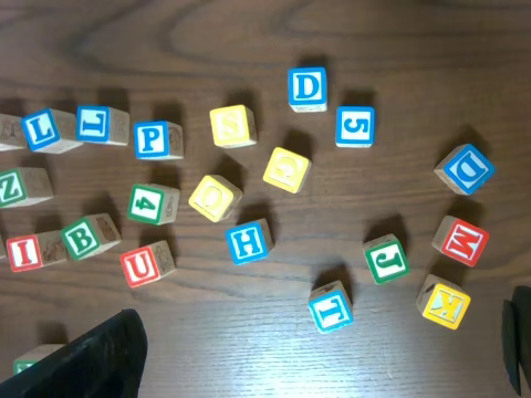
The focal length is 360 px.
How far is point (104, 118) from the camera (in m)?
0.305
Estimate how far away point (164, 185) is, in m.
0.335
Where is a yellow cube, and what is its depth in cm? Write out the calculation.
Location: (289, 166)
Edges: (269, 163), (305, 178)
Size in the image = √((305 - 269)² + (178 - 163)²) = 39 px
True size ≈ 3.2 cm
Depth = focal length · true size / size in the image = 360 · 3.2 / 39 = 29.5 cm
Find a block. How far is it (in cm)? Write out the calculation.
Location: (444, 300)
Edges: (434, 320), (451, 283)
Size in the image = √((451 - 434)² + (320 - 283)²) = 41 px
True size ≈ 3.3 cm
Depth = focal length · true size / size in the image = 360 · 3.3 / 41 = 29.0 cm
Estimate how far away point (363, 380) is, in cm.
32.8
